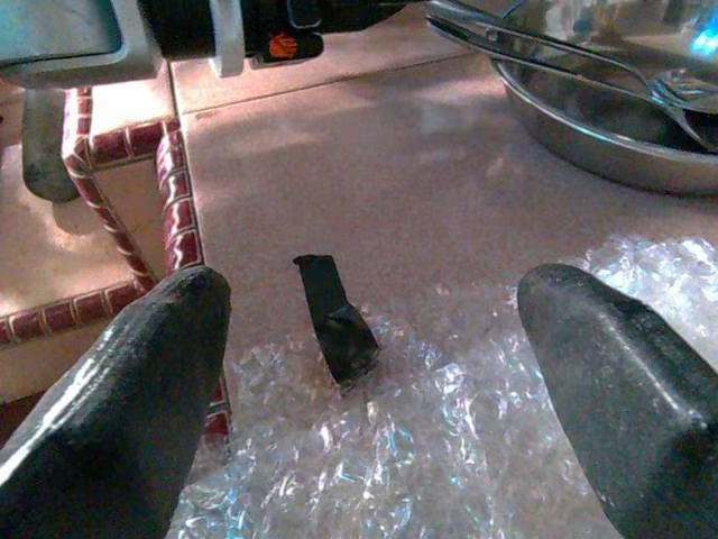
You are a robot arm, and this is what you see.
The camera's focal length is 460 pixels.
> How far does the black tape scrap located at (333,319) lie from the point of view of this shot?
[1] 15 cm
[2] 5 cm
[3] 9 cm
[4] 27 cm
1
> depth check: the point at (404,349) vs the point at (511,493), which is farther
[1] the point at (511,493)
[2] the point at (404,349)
2
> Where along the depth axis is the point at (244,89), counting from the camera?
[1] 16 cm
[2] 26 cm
2
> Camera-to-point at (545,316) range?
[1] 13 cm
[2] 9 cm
2
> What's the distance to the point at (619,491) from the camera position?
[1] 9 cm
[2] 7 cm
2
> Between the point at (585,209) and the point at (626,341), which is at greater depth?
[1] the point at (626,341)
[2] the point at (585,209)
2
